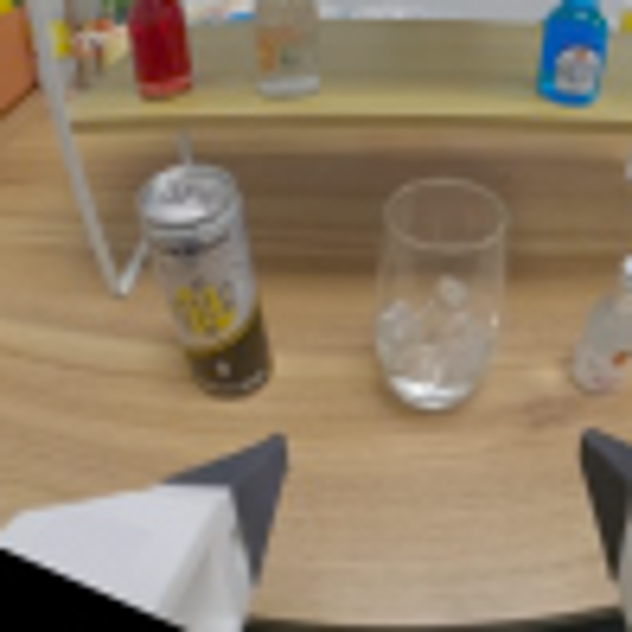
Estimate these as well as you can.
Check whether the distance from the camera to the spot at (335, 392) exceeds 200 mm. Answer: Yep
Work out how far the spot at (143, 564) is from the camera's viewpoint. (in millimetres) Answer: 84 mm
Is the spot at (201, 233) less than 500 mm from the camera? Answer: Yep
